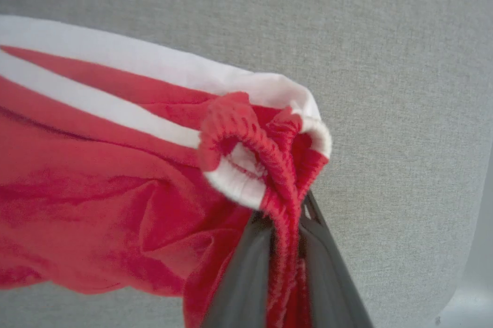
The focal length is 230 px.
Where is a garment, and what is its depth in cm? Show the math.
Position in the image: (120, 192)
Edge pixels: (112, 289), (161, 47)
Span in pixels = √((161 − 112)² + (289 − 47)²) = 247 px
Real span ≈ 15.2 cm
Depth = focal length × real span / span in pixels = 230 × 15.2 / 247 = 14.2 cm
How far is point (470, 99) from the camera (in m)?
0.188
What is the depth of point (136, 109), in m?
0.129
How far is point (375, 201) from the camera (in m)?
0.175
